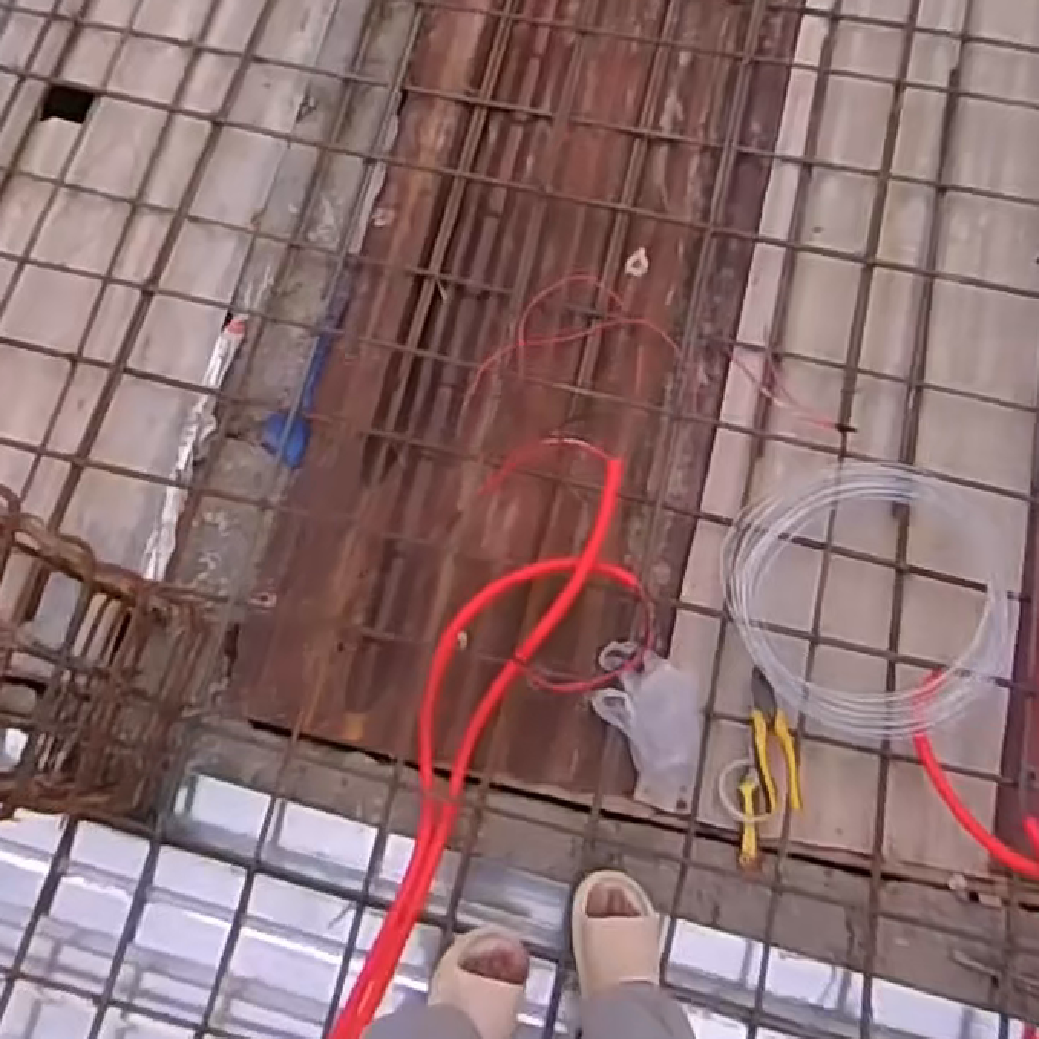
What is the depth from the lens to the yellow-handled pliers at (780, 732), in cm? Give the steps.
Edges: (753, 670), (801, 807)
Real size across the line of sight ≈ 21.2 cm
Size in the image = √((801 - 753)² + (807 - 670)²) = 145 px
Focal length ≈ 1000 px
Distance = focal length · real size / size in the image = 1000 · 21.2 / 145 = 146.2 cm
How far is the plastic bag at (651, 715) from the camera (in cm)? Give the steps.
Edges: (607, 645), (688, 802)
Real size across the line of sight ≈ 25.7 cm
Size in the image = √((688 - 607)² + (802 - 645)²) = 177 px
Distance = focal length · real size / size in the image = 1000 · 25.7 / 177 = 145.2 cm
